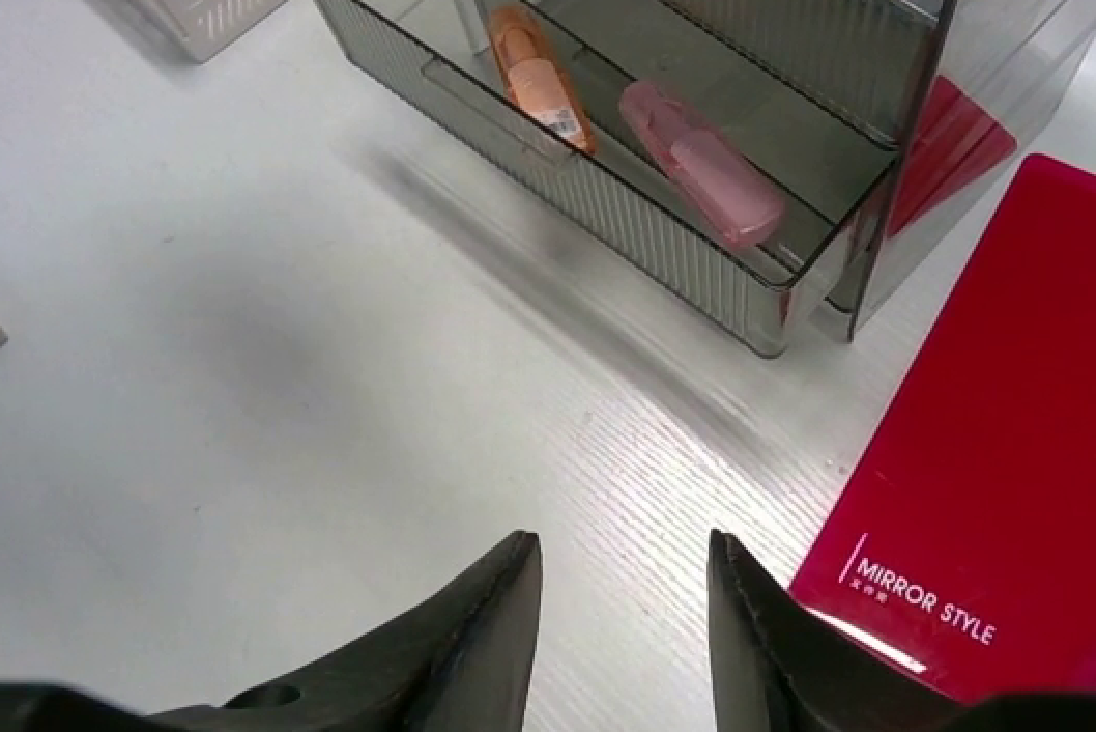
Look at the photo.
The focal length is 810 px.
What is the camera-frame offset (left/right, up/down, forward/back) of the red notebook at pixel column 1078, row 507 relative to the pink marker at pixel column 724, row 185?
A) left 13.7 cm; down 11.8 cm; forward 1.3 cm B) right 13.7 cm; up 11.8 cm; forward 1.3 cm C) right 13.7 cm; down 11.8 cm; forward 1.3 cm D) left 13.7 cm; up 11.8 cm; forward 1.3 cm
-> C) right 13.7 cm; down 11.8 cm; forward 1.3 cm
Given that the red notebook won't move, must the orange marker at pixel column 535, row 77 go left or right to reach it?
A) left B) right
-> B) right
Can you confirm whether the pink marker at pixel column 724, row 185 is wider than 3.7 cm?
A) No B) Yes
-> A) No
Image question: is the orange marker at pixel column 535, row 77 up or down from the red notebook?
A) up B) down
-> A) up
